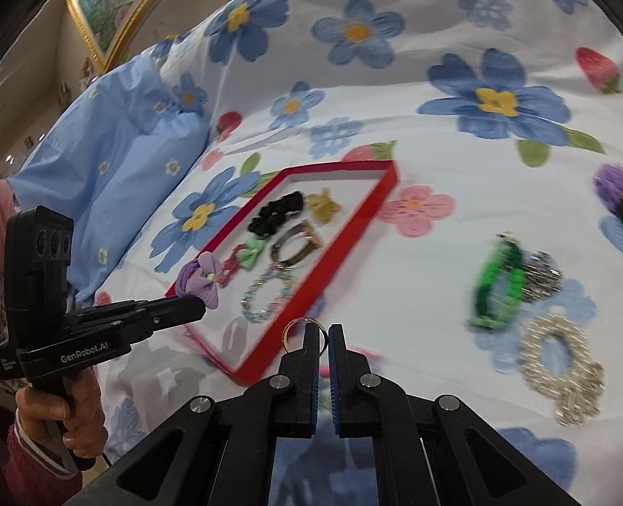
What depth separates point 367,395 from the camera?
0.071 metres

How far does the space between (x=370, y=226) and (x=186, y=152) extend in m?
0.638

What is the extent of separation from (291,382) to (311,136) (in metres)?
0.482

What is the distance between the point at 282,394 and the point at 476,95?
19.74 inches

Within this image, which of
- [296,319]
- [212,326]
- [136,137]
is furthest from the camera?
[136,137]

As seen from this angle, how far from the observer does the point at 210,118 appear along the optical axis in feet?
2.229

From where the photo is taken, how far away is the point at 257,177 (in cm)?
46.9

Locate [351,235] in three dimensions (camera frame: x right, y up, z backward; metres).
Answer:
(0.039, 0.017, -0.246)

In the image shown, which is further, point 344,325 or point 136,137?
point 136,137

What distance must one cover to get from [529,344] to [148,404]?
31.1 centimetres

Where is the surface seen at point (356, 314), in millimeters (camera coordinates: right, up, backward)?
(36, -49, -200)

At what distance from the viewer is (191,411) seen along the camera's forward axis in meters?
0.060

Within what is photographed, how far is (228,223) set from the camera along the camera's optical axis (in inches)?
14.76

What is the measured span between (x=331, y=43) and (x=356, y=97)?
13.4cm

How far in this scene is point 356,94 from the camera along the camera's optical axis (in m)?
0.444

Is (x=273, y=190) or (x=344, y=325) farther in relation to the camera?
(x=273, y=190)

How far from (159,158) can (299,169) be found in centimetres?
48.2

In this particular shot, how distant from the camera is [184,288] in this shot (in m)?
0.188

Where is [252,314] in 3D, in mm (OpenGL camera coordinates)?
(-59, -62, -248)

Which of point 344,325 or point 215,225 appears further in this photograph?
point 215,225

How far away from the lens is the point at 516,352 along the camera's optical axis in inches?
4.82

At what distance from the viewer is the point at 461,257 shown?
191 millimetres

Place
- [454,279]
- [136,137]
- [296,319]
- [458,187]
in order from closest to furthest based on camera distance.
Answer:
[454,279]
[296,319]
[458,187]
[136,137]
